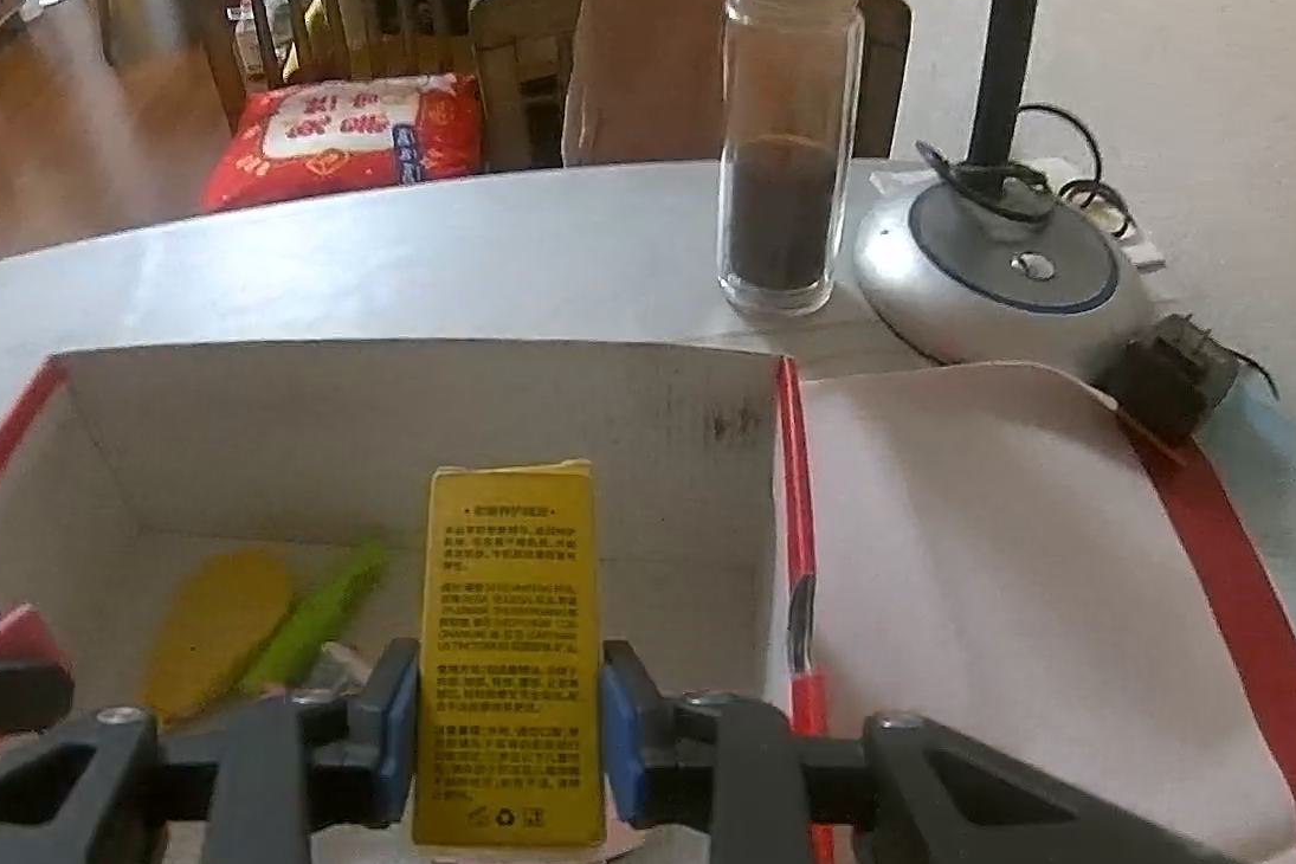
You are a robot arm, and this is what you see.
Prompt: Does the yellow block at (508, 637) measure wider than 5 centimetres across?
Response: no

